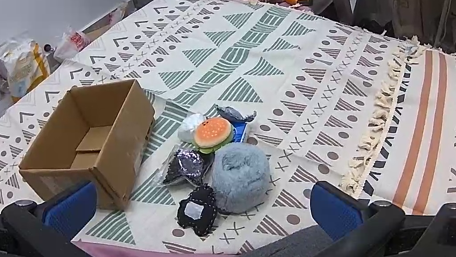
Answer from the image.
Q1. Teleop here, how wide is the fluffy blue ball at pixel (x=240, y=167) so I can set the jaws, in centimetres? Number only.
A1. 7.6

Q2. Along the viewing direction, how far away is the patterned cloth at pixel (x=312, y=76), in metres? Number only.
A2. 0.607

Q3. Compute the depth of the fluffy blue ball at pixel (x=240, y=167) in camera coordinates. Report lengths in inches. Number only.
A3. 17.0

